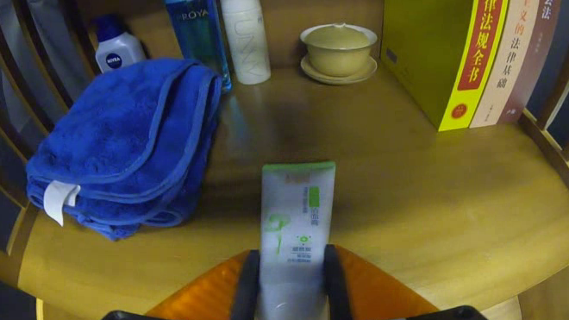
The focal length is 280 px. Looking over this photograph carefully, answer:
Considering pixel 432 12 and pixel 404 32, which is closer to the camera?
pixel 432 12

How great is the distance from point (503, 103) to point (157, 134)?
0.35 meters

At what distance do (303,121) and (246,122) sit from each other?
0.06 m

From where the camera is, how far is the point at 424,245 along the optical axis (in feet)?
0.60

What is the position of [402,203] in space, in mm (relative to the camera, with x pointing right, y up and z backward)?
(96, -42, -214)

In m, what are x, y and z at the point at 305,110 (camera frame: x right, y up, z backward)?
(0.024, 0.064, -0.317)

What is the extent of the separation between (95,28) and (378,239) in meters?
0.48

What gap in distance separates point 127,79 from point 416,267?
0.31 meters

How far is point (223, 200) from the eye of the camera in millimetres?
236

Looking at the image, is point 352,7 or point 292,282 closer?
point 292,282

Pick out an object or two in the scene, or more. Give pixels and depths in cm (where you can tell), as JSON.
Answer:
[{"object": "clear blue bottle", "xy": [194, 23]}, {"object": "white pump bottle", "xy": [243, 28], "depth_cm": 30.2}, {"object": "white tube", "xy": [295, 235]}, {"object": "counter", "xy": [422, 191], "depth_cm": 21.9}, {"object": "yellow book", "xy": [444, 2], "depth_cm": 18.6}, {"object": "deep blue towel", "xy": [125, 144], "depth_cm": 19.9}]

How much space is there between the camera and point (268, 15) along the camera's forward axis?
13.02 inches

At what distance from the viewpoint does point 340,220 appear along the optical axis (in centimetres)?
21.1

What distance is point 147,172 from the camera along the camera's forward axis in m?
0.20

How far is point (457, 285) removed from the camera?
155 millimetres

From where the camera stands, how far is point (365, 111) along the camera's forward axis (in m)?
0.30

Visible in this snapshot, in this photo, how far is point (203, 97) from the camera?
0.23m
